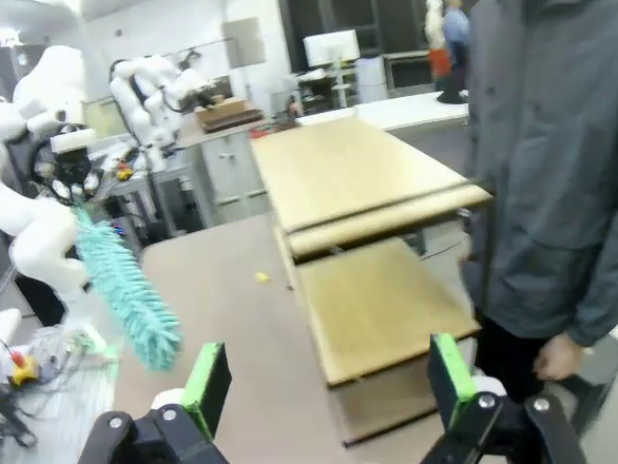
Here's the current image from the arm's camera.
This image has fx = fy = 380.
The distance between the lens and pixel <283, 321> is 745mm.
Ranking pixel <486, 142> and pixel <313, 199> by depth, the farther comes out as pixel <486, 142>.
A string stretched from pixel <313, 199> to pixel <486, 142> would measure 396mm.
